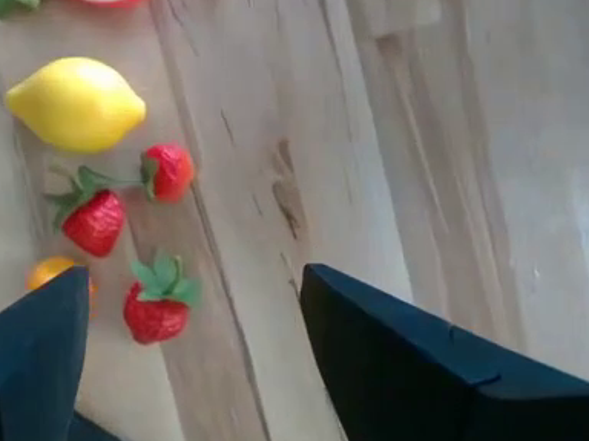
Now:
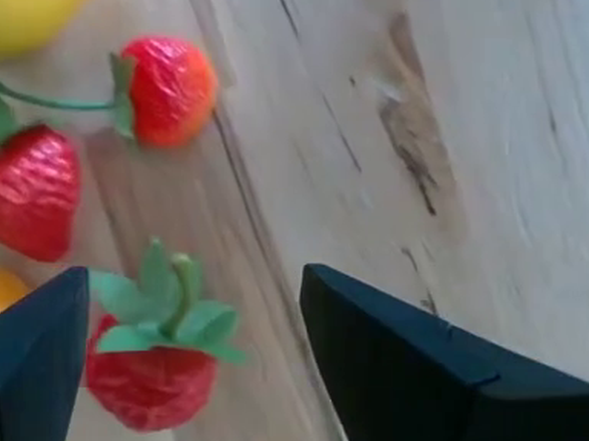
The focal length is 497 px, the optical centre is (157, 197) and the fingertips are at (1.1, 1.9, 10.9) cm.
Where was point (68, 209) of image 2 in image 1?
[118, 231]
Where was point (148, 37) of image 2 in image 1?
[161, 145]
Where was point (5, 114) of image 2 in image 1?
[91, 184]
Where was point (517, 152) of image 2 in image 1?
[335, 211]
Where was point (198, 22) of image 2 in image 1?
[185, 136]
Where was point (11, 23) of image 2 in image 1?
[95, 139]
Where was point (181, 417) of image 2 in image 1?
[169, 335]
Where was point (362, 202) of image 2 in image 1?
[262, 231]
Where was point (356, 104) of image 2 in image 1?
[261, 183]
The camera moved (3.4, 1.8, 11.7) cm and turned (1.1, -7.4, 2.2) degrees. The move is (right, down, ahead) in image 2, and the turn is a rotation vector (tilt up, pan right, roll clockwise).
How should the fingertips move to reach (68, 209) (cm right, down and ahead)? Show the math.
Match in image 1: (118, 231)
Lens distortion: small
Corrected for the turn = (118, 231) rotated by (-1.1, 7.4, -2.2) degrees = (184, 241)
Shift in x = 184 - 68 = 116 px
Pixels from centre = 184 - 157 = 27 px
Depth = (focal length · move right - pixels from centre · move ahead) / shift = (497 · 3.4 - 27 · 11.7) / 116 = (1689.8 - 315.9) / 116 = 1373.9 / 116 = 11.8 cm
Right of the camera = (x - centre x) · depth / focal length = (68 - 157) · 11.8 / 497 = -2.1 cm
Down from the camera = (y - centre y) · depth / focal length = (209 - 197) · 11.8 / 497 = 0.3 cm
From the fingertips = (right, down, depth) - fingertips = (-2.1, 0.3, 11.8) - (1.1, 1.9, 10.9) = (-3.2, -1.6, 0.9) cm
If I closed now, would that point be between the fingertips? maybe
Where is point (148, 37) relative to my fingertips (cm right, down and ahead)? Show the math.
Match in image 1: (161, 145)
Lens distortion: small
Corrected for the turn = (161, 145) rotated by (-1.1, 7.4, -2.2) degrees = (224, 153)
Shift in y = 153 - 37 = 116 px
Pixels from centre = 153 - 197 = -44 px
Depth = (focal length · move down - pixels from centre · move ahead) / shift = (497 · 1.8 - (-44) · 11.7) / 116 = (894.6 - (-514.8)) / 116 = 1409.4 / 116 = 12.2 cm
Right of the camera = (x - centre x) · depth / focal length = (148 - 157) · 12.2 / 497 = -0.2 cm
Down from the camera = (y - centre y) · depth / focal length = (37 - 197) · 12.2 / 497 = -3.9 cm
From the fingertips = (right, down, depth) - fingertips = (-0.2, -3.9, 12.2) - (1.1, 1.9, 10.9) = (-1.3, -5.8, 1.3) cm
If I closed now, would that point be between the fingertips? no
